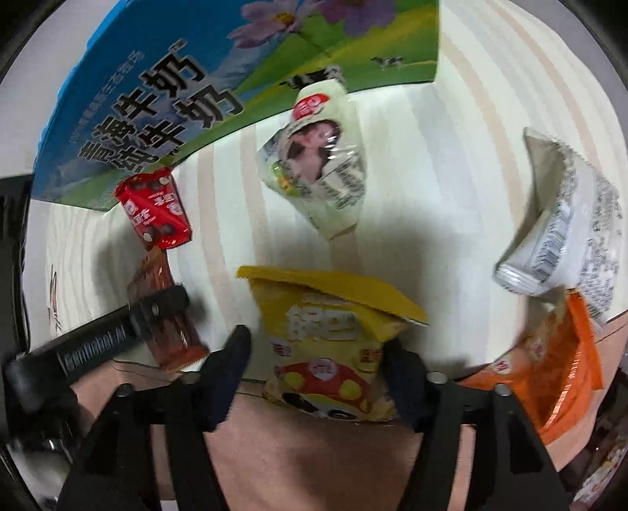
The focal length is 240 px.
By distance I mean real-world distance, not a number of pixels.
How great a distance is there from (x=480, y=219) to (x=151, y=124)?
0.630 ft

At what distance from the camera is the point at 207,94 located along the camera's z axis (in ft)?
0.333

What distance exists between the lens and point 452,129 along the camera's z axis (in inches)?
3.67

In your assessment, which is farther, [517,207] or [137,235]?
[137,235]

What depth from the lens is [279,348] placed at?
10.5 centimetres

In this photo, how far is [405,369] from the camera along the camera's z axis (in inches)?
3.02

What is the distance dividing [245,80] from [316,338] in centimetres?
13.2

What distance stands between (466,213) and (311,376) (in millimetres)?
101

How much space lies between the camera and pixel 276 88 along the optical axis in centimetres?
10.8

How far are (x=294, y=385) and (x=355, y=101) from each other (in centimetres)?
14.9

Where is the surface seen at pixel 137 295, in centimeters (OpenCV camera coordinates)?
(-13.9, 2.5, 15.7)

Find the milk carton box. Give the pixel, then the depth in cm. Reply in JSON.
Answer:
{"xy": [165, 90], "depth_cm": 8.7}

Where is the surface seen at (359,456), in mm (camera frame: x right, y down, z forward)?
(28, 112, 109)

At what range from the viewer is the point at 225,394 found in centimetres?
7.5

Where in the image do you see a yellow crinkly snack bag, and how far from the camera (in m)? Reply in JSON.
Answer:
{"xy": [329, 346], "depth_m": 0.096}

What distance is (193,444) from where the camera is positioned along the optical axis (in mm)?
44

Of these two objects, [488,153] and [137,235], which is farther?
[137,235]

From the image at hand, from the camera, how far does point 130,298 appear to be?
0.158m

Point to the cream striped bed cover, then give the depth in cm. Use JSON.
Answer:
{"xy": [431, 177], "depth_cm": 9.7}

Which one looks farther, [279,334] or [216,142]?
[216,142]
